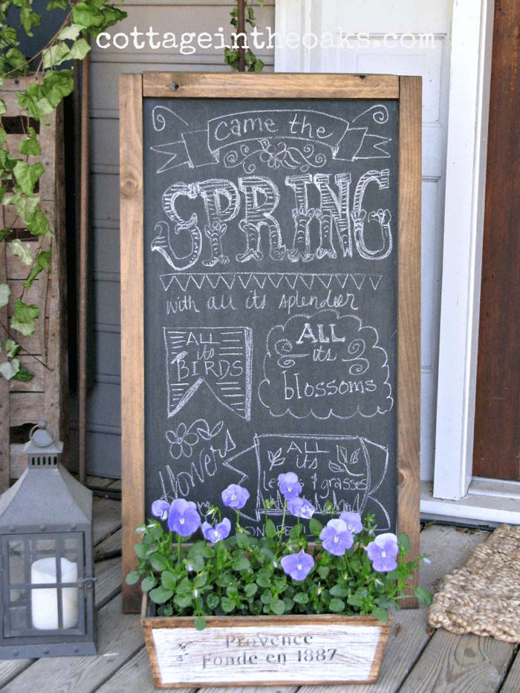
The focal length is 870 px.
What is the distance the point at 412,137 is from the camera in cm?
222

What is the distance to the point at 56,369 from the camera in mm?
3012

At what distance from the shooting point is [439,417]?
2.87m

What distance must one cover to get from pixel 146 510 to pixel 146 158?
912mm

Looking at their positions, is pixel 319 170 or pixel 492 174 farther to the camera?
pixel 492 174

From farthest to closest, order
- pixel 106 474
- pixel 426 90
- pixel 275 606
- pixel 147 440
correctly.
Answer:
pixel 106 474 → pixel 426 90 → pixel 147 440 → pixel 275 606

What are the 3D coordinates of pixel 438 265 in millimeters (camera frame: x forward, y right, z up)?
(2854, 588, 266)

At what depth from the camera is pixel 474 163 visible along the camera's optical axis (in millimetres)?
2705

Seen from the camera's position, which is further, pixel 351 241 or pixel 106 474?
pixel 106 474

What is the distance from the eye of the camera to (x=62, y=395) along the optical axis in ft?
10.1

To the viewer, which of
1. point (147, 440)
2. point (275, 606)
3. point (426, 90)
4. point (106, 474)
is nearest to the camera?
point (275, 606)

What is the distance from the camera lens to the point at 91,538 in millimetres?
2055

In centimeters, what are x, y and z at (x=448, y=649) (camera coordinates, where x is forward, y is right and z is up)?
(216, 47, -75)

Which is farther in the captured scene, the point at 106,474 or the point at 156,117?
the point at 106,474

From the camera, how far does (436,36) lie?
276 cm

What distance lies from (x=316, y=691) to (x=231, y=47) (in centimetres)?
205

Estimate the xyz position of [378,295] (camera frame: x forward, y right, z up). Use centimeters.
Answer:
(227, 31, 13)

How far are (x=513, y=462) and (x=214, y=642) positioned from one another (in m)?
1.49

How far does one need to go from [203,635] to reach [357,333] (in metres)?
0.85

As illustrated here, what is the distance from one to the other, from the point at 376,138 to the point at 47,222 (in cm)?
104

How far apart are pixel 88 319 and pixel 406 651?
5.65 feet

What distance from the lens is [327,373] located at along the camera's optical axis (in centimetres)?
229

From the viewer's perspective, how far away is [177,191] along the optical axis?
223 cm
